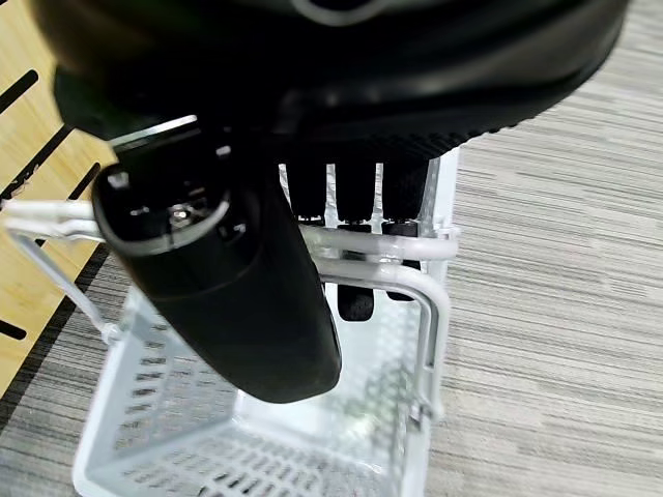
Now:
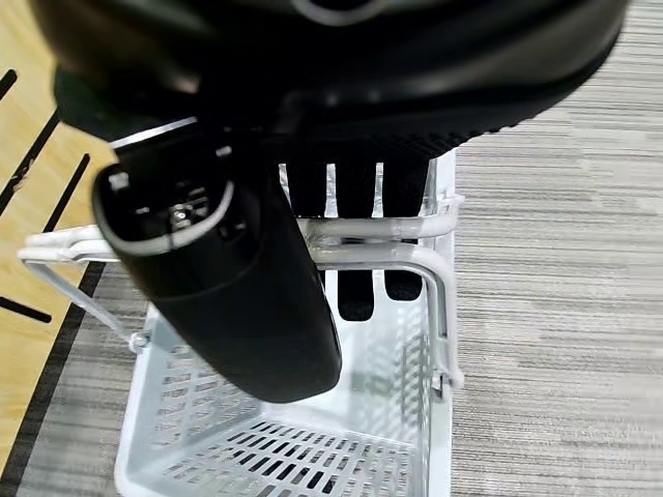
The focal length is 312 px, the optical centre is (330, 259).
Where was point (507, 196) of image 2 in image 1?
[517, 263]
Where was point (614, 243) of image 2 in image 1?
[620, 327]
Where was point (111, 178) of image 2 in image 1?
on the gripper
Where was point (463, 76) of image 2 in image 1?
on the gripper
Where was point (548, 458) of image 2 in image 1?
out of view
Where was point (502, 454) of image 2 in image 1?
out of view
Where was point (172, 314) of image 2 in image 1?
on the gripper
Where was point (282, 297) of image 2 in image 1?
on the gripper
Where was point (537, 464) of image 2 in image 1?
out of view
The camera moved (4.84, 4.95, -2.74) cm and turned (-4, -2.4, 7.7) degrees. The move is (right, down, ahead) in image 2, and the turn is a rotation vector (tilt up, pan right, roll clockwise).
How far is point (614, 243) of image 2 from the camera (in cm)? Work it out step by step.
Match in image 1: (620, 327)
Lens distortion: small
Corrected for the turn = (620, 327) rotated by (4, 2.4, -7.7) degrees = (648, 265)
Parallax in x = 648 - 614 = 34 px
Pixels from centre = 648 - 330 = 318 px
Depth = (focal length * move right - pixels from centre * move ahead) / parallax = (312 * 4.84 - 318 * (-2.74)) / 34 = (1510.08 - (-871.32)) / 34 = 2381.4 / 34 = 70.0 cm
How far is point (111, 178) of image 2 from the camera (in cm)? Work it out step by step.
Match in image 1: it moves with the camera, so can't triangulate
Depth by eye ~ 5.7 cm
